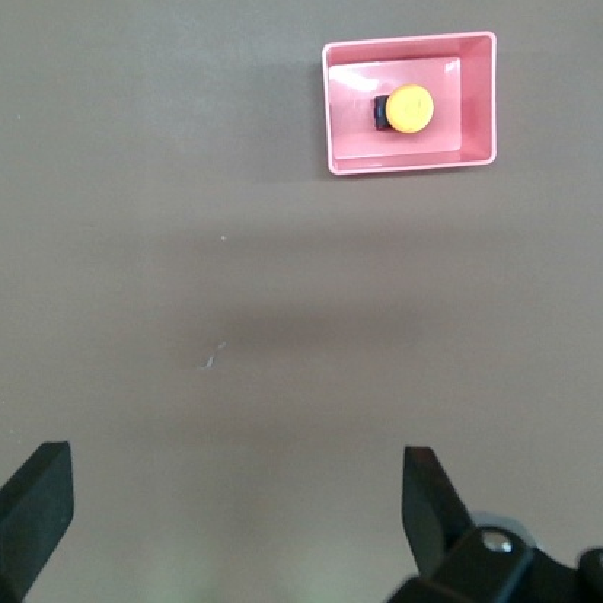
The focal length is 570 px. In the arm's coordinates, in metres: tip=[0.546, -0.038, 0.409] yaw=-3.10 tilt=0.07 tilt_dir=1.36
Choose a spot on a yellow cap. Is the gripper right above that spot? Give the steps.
Yellow cap: pixel (411, 107)
Where the gripper would land: (272, 241)
Error right in the picture: about 0.118 m
Error up in the picture: about 0.124 m
Picture right, in the arm's axes = (cos(yaw), sin(yaw)) = (cos(-3.10), sin(-3.10)) = (-0.999, -0.042)
Picture up, in the arm's axes = (-sin(yaw), cos(yaw)) = (0.042, -0.999)
Move = error right * picture right + error up * picture up = 0.118 * (-0.999, -0.042) + 0.124 * (0.042, -0.999) = (-0.113, -0.129) m
New position = tip + move = (0.546, -0.038) + (-0.113, -0.129) = (0.433, -0.167) m
Length of the move = sqrt((-0.113)^2 + (-0.129)^2) = 0.171 m
Lined up (within 0.02 m)? 0.171 >= 0.02, so no
